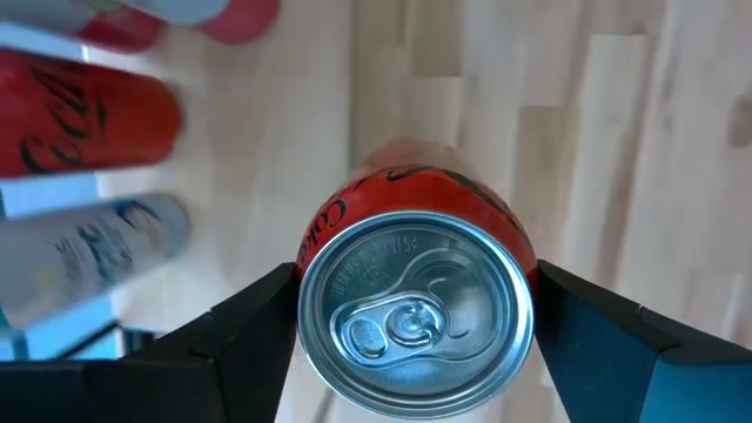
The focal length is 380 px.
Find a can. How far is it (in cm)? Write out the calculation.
Location: (89, 116)
Edges: (90, 65), (90, 168)
Span in pixels = 168 - 65 = 103 px
Actual span ≈ 5.5 cm
Depth = focal length * actual span / span in pixels = 380 * 5.5 / 103 = 20.3 cm
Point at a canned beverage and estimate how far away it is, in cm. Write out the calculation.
Location: (416, 256)
Edges: (326, 201), (505, 384)
Span in pixels = sqrt((505 - 326)^2 + (384 - 201)^2) = 256 px
Actual span ≈ 6.0 cm
Depth = focal length * actual span / span in pixels = 380 * 6.0 / 256 = 8.9 cm
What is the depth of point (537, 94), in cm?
27.7
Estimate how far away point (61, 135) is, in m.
0.182
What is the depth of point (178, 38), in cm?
26.2
